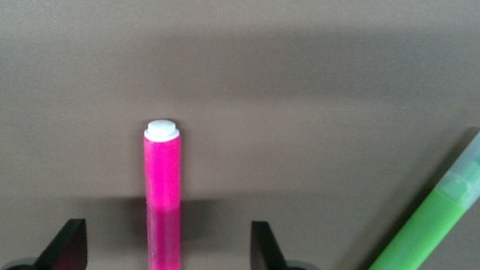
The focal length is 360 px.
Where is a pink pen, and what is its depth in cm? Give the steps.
Pixel: (161, 220)
Endpoints: (146, 224), (180, 224)
Size in pixels = 180 − 146 = 34 px
Physical size ≈ 1.5 cm
Depth = focal length × physical size ÷ size in pixels = 360 × 1.5 ÷ 34 = 15.9 cm
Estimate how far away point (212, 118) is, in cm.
16.2
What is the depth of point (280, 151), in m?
0.166
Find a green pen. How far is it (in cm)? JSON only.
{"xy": [438, 220], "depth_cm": 16.4}
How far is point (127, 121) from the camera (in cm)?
16.3
